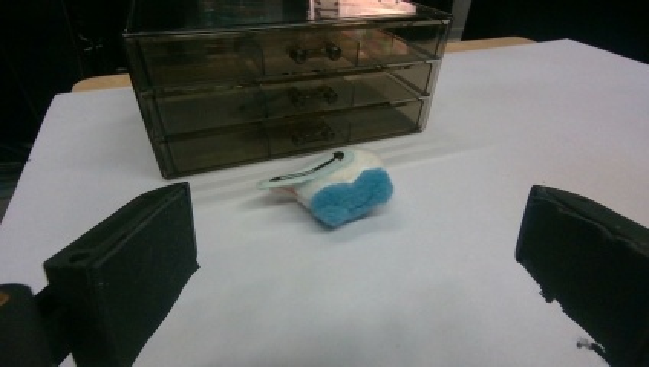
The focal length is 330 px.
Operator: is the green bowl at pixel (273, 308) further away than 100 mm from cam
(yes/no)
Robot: Not in the image.
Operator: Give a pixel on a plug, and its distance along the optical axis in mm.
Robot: Not in this picture.
Operator: Do you have the closed drawer box in sight? (yes/no)
Robot: Yes.
